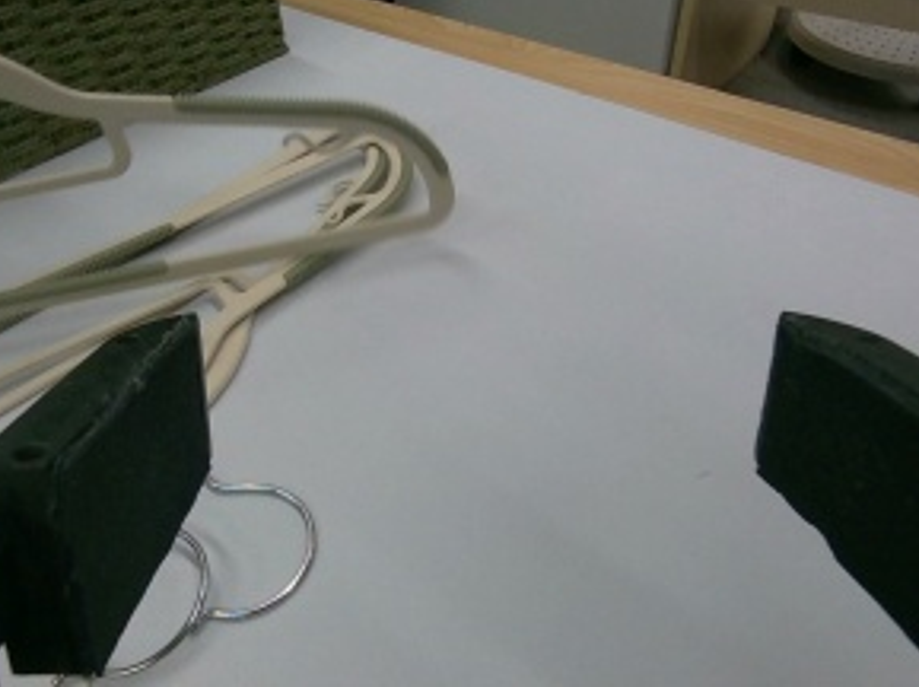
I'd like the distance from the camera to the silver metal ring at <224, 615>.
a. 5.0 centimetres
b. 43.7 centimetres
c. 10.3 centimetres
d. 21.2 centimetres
d.
